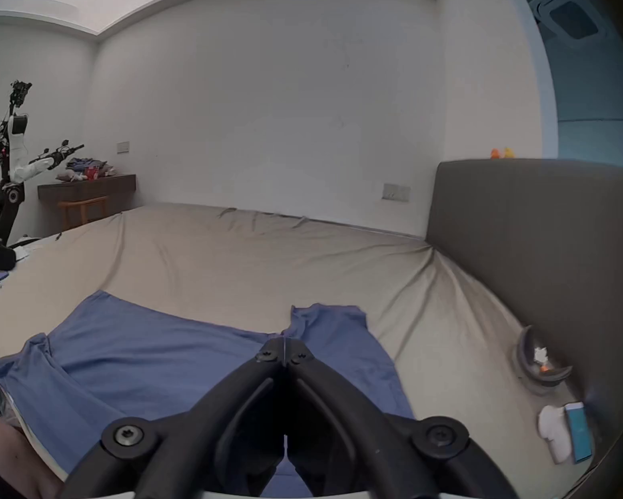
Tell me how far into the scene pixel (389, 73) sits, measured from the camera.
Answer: 1089 mm
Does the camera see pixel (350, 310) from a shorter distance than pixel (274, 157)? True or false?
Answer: true
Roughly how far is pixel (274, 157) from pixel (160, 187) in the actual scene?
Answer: 952 mm
